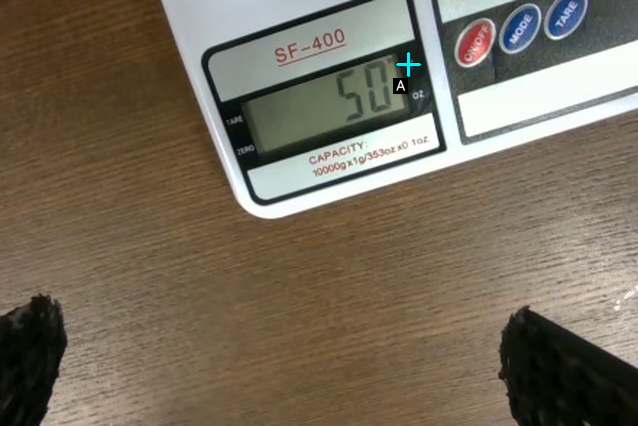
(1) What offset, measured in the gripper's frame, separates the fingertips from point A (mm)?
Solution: right: 38 millimetres / up: 35 millimetres / forward: 79 millimetres
